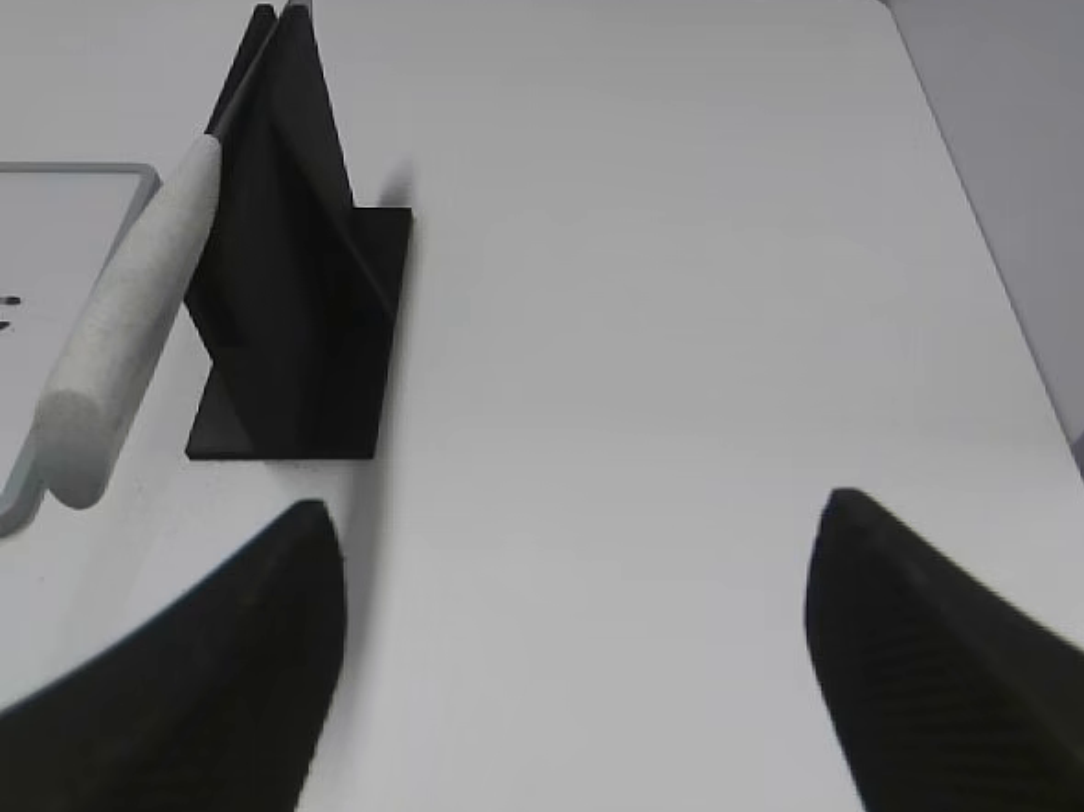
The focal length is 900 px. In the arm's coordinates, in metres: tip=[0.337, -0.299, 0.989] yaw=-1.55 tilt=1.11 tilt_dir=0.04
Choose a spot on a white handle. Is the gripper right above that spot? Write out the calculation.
White handle: pixel (96, 386)
Where the gripper would land: below the image
Offset right in the image ≈ -0.117 m
Offset up in the image ≈ 0.083 m
Image right, in the arm's axes = (cos(yaw), sin(yaw)) = (cos(-1.55), sin(-1.55)) = (0.021, -1.000)
Image up, in the arm's axes = (-sin(yaw), cos(yaw)) = (1.000, 0.021)
Move = offset right × image right + offset up × image up = -0.117 × (0.021, -1.000) + 0.083 × (1.000, 0.021) = (0.081, 0.119) m
Target = tip + move = (0.337, -0.299) + (0.081, 0.119) = (0.418, -0.180) m
Length of the move = √(0.081² + 0.119²) = 0.144 m
Lined up (within 0.02 m)? 0.144 ≥ 0.02, so no
